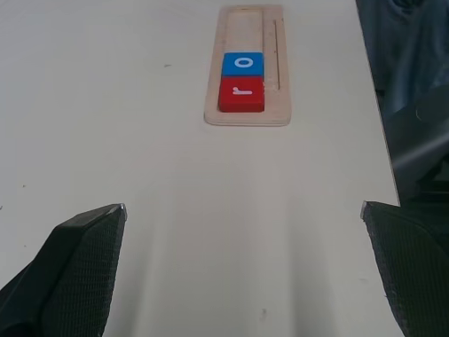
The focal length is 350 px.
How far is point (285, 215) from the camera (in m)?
0.188
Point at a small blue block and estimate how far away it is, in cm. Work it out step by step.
Location: (238, 63)
Opposite edges: (223, 64), (263, 64)
Span in pixels = 263 − 223 = 40 px
Real span ≈ 3.0 cm
Depth = focal length × real span / span in pixels = 350 × 3.0 / 40 = 26.2 cm
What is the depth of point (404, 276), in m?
0.081
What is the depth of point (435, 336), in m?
0.071
